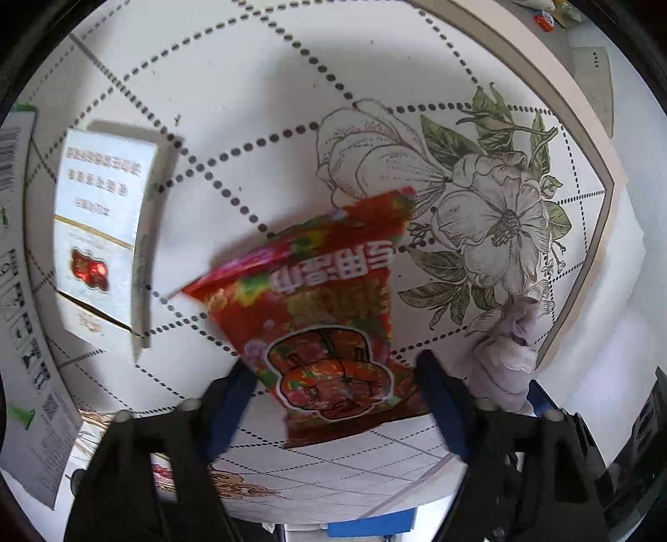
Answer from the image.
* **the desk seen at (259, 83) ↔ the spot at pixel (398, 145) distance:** 5.0 cm
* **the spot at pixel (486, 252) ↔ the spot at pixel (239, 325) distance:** 10.6 cm
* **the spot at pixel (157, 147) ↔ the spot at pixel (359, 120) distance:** 6.7 cm
